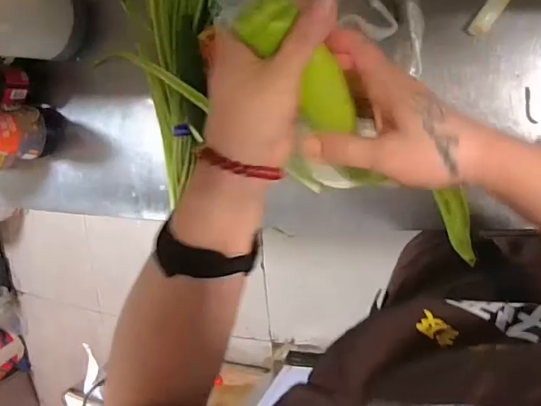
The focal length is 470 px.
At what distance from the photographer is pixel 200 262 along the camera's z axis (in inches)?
12.31

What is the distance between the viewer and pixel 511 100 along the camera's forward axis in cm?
50.3

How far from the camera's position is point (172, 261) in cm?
30.8

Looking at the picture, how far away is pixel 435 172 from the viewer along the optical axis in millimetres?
283

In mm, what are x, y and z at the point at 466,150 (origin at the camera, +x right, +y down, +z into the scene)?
(121, -31, 273)

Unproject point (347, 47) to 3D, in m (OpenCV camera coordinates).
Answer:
(0.052, -0.108, 0.311)

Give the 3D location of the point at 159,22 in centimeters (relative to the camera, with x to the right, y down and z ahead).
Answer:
(-16.3, -24.6, 61.7)

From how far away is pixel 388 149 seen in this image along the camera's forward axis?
0.289 m

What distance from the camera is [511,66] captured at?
1.626ft

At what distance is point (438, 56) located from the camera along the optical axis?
20.58 inches

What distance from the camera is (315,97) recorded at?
0.312 meters

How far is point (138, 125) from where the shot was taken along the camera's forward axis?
27.74 inches
